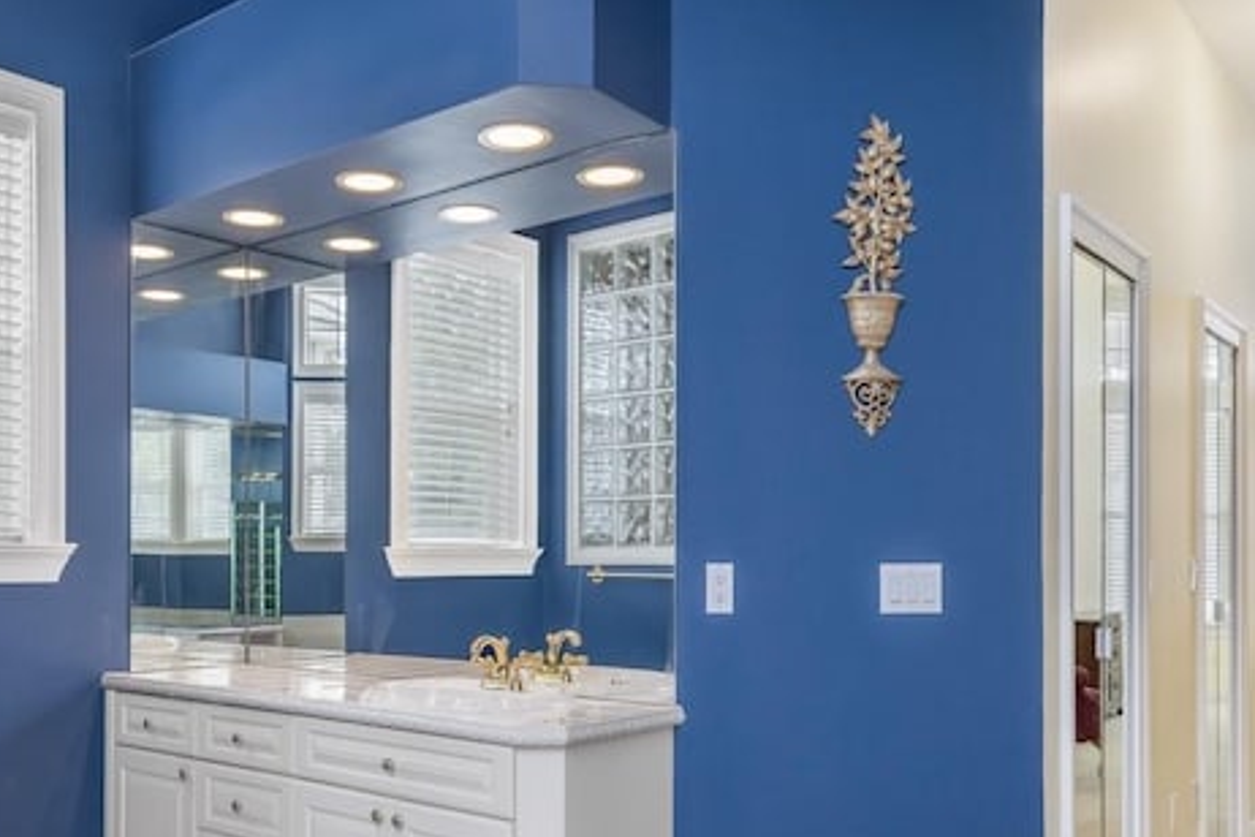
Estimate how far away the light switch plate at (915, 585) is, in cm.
285.0
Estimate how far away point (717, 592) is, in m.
2.879
